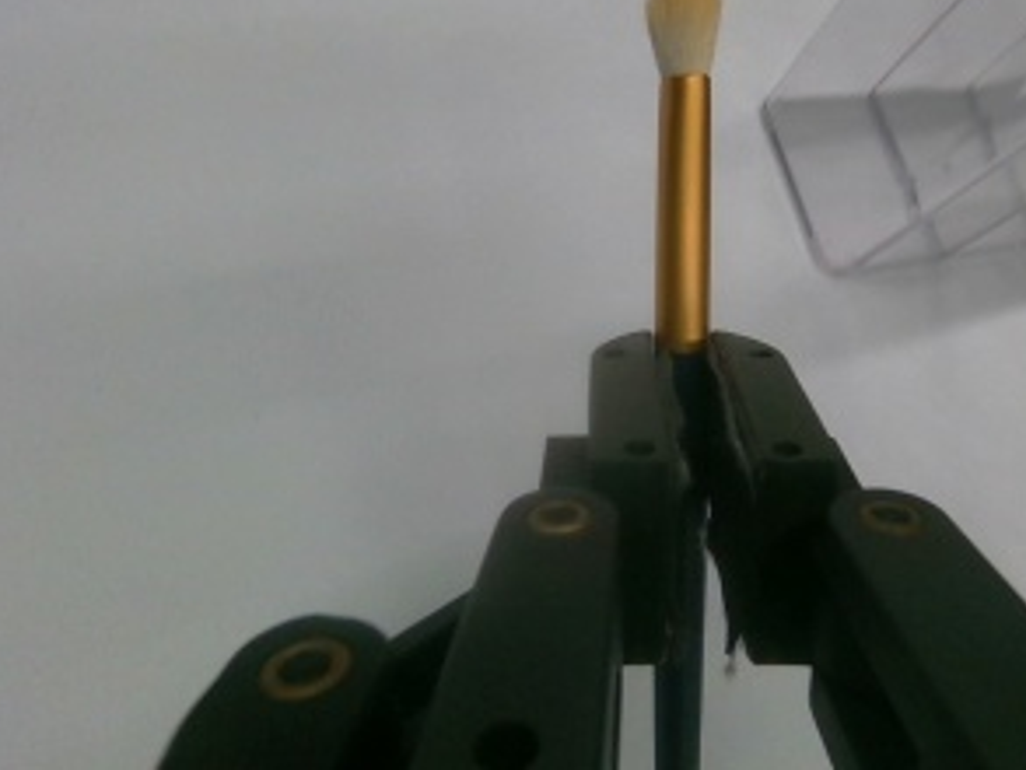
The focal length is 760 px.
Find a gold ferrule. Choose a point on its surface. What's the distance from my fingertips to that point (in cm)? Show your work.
Where the fingertips would meet: pixel (675, 400), depth ≈ 11.4 cm
Gold ferrule: pixel (677, 327), depth ≈ 9.4 cm
Ahead = object depth − fingertip depth = 9.4 − 11.4 = -2.0 cm
Right of the fingertips ≈ -0.1 cm
Down from the fingertips ≈ -1.0 cm
Distance = √(ahead² + right² + down²) = √((-2.0)² + (-0.1)² + (-1.0)²) = 2.2 cm
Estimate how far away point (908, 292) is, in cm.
21.7
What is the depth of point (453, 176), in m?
0.185
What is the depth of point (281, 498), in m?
0.151
